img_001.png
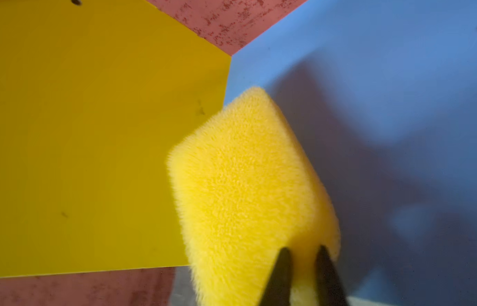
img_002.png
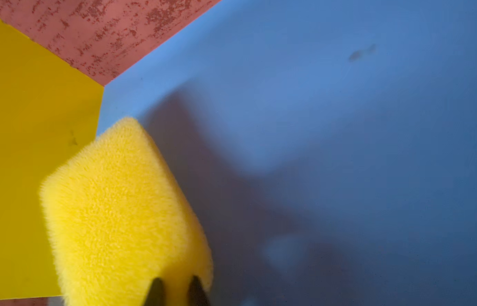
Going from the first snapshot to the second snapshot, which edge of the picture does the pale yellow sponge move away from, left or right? Right
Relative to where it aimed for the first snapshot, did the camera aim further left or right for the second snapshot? Right
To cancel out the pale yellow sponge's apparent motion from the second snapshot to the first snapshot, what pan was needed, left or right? Right
